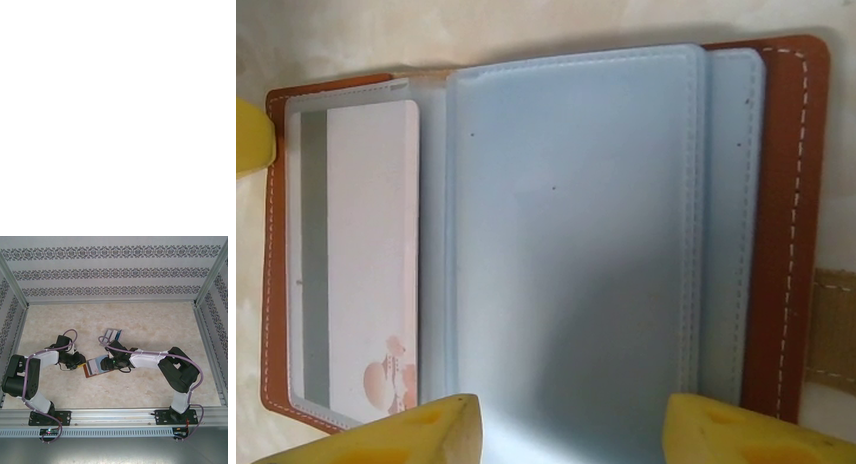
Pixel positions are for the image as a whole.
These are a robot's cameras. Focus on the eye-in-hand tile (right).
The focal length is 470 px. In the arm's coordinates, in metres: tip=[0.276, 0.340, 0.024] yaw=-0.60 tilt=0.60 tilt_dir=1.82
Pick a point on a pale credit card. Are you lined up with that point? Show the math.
Pale credit card: pixel (373, 260)
Where the gripper would land, going straight down: (586, 407)
Gap right in the picture ≈ -0.060 m
Gap up in the picture ≈ 0.028 m
Picture right, in the arm's axes = (cos(yaw), sin(yaw)) = (cos(-0.60), sin(-0.60)) = (0.825, -0.565)
Picture up, in the arm's axes = (-sin(yaw), cos(yaw)) = (0.565, 0.825)
Move = gap right × picture right + gap up × picture up = -0.060 × (0.825, -0.565) + 0.028 × (0.565, 0.825) = (-0.034, 0.057) m
New position = tip + move = (0.276, 0.340) + (-0.034, 0.057) = (0.242, 0.397) m
Distance to move = √((-0.034)² + 0.057²) = 0.066 m
Lined up (within 0.02 m)? 0.066 ≥ 0.02, so no
